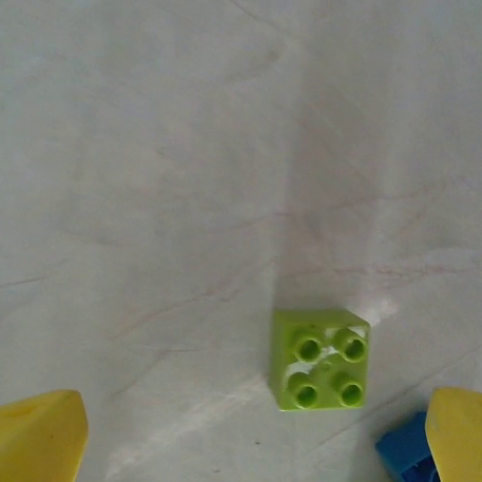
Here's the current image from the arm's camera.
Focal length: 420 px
If the photo were rotated 180 degrees, which side of the blue lego @ (404, 452) would the green lego @ (320, 345) be on, left or right? Right.
Suppose something hits the green lego @ (320, 345) on the side next to the blue lego @ (404, 452). Does the green lego @ (320, 345) move right or left in the image? Left.
With y measured upward from the image's bottom edge, which of the green lego @ (320, 345) or the blue lego @ (404, 452) comes first when sorting by y ascending? The blue lego.
